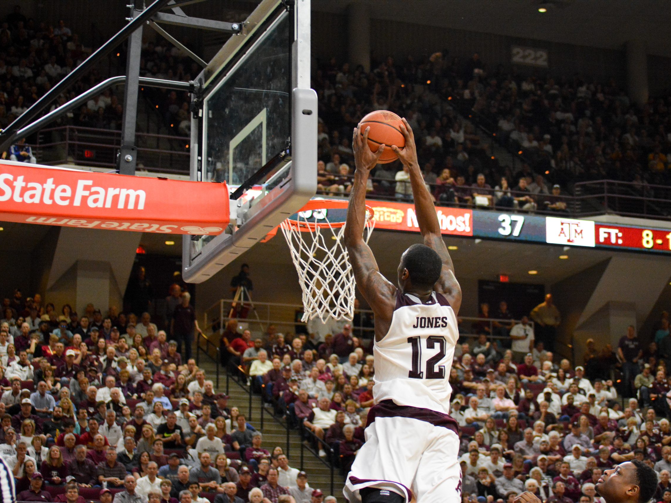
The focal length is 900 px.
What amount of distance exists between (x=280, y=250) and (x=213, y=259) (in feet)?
41.1

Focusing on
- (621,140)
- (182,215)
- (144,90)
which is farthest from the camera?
(621,140)

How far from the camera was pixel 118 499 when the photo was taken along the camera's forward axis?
959 cm

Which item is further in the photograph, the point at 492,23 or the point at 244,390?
the point at 492,23

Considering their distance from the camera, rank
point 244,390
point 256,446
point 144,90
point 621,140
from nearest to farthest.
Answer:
1. point 256,446
2. point 244,390
3. point 144,90
4. point 621,140

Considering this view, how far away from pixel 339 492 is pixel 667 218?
10.3m

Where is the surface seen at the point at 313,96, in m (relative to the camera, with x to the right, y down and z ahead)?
(-0.12, -0.84, 4.91)

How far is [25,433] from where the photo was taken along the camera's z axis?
10190mm

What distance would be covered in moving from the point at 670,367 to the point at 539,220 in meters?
4.16

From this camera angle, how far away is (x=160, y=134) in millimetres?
17635

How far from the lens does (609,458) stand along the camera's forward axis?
42.6 ft

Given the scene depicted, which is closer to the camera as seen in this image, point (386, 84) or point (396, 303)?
point (396, 303)

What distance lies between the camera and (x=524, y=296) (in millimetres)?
21612

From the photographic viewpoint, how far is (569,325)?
20.3m

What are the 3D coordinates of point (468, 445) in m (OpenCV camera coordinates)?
(1.84, 2.67, 12.45)

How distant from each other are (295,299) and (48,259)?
560 centimetres

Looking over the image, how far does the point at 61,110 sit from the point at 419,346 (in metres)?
3.10

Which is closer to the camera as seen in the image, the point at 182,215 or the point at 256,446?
the point at 182,215

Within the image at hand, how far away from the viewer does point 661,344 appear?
1831 cm

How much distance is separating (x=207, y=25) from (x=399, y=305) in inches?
122

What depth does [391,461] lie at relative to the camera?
143 inches

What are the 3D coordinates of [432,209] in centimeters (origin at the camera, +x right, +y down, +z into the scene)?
(45, -19, 417)

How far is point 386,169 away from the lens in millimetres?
18481
